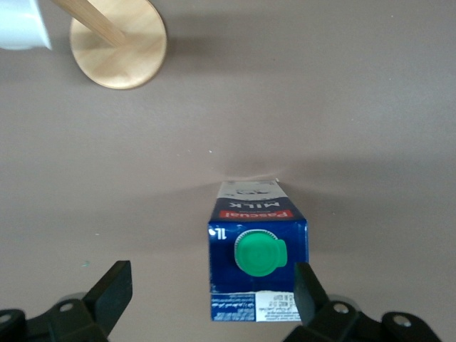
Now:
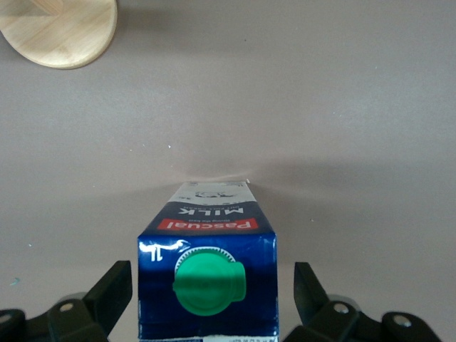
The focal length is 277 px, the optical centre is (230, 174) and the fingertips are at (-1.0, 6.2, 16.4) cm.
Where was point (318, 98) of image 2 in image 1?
[338, 107]
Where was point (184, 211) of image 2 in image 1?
[233, 204]
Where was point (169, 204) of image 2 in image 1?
[219, 199]
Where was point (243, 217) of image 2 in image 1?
[280, 209]
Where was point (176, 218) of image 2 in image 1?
[229, 210]
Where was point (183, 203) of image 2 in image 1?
[230, 199]
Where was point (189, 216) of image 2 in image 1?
[238, 208]
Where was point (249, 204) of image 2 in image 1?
[283, 199]
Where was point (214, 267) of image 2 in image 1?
[263, 243]
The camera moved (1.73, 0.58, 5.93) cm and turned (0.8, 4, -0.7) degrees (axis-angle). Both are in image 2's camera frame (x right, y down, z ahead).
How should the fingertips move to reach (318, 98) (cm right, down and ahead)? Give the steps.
Match in image 1: (338, 107)
Lens distortion: small
Without the rotation = (338, 107) rotated by (-0.8, -4, 0.7) degrees = (317, 114)
Shift in y = 114 - 98 = 16 px
Pixels from centre = 114 - 174 = -60 px
Depth = (focal length × move down - pixels from centre × move ahead) / shift = (277 × 0.58 - (-60) × 5.93) / 16 = (160.66 - (-355.8)) / 16 = 516.46 / 16 = 32.3 cm
Right of the camera = (x - centre x) × depth / focal length = (318 - 230) × 32.3 / 277 = 10.3 cm
Down from the camera = (y - centre y) × depth / focal length = (98 - 174) × 32.3 / 277 = -8.9 cm
From the fingertips = (right, down, depth) - fingertips = (10.3, -8.9, 32.3) - (-1.0, 6.2, 16.4) = (11.3, -15.1, 15.9) cm
Is that point where the fingertips would close? no
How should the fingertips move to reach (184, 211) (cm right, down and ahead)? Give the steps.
Match in image 1: (233, 204)
Lens distortion: small
Without the rotation = (233, 204) rotated by (-0.8, -4, 0.7) degrees = (213, 208)
Shift in x = 213 - 184 = 29 px
Pixels from centre = 213 - 230 = -17 px
Depth = (focal length × move right - pixels from centre × move ahead) / shift = (277 × 1.73 - (-17) × 5.93) / 29 = (479.21 - (-100.81)) / 29 = 580.02 / 29 = 20.0 cm
Right of the camera = (x - centre x) × depth / focal length = (184 - 230) × 20.0 / 277 = -3.3 cm
Down from the camera = (y - centre y) × depth / focal length = (211 - 174) × 20.0 / 277 = 2.7 cm
From the fingertips = (right, down, depth) - fingertips = (-3.3, 2.7, 20.0) - (-1.0, 6.2, 16.4) = (-2.3, -3.5, 3.6) cm
Is that point where the fingertips would close? no
